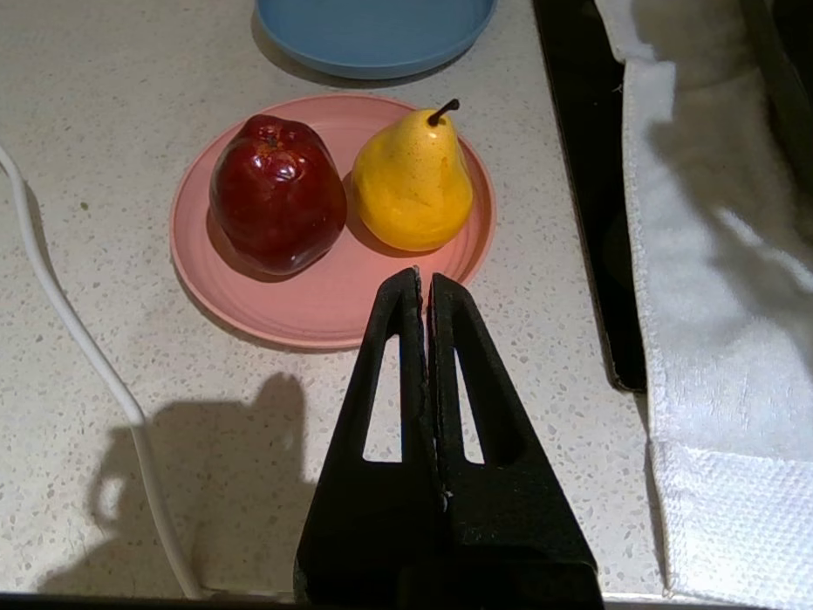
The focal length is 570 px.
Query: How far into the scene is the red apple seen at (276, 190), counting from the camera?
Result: 282 mm
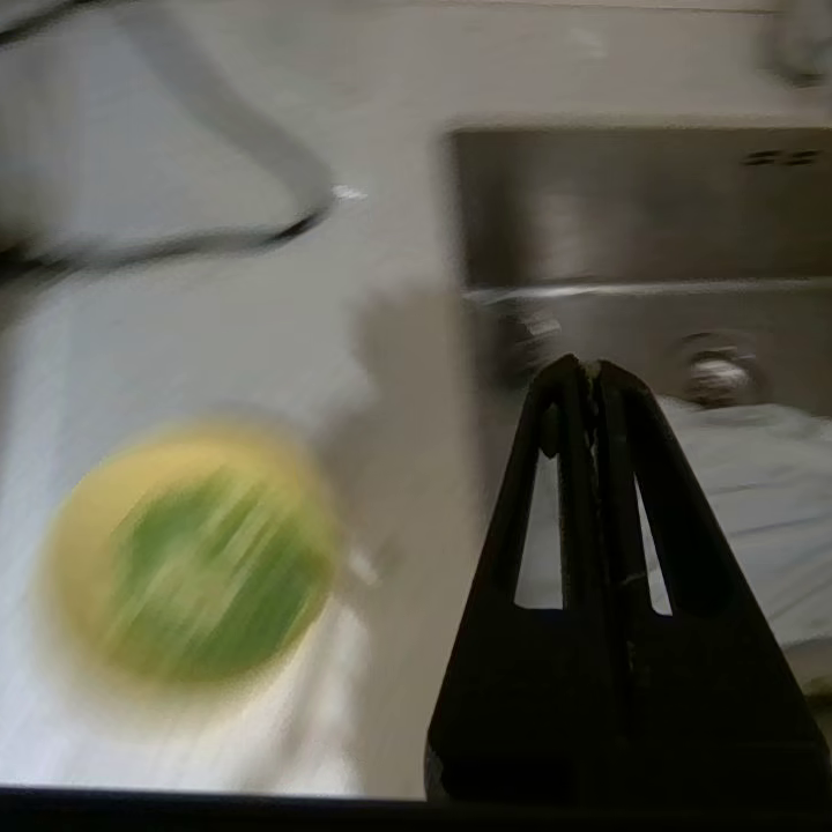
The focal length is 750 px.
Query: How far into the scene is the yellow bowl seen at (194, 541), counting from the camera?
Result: 343 mm
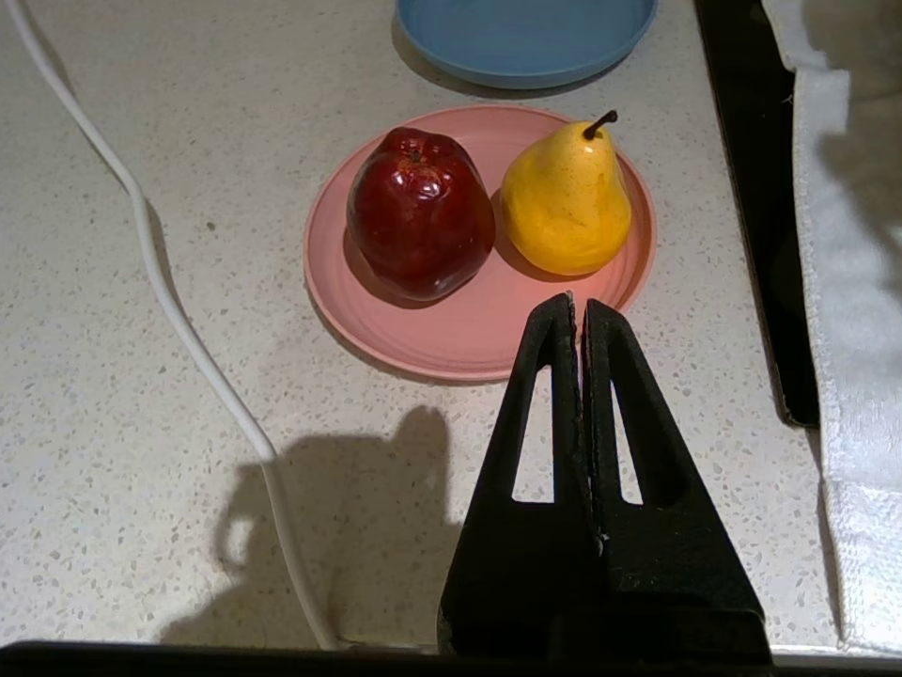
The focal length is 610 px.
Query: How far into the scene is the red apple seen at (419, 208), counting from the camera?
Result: 280 mm
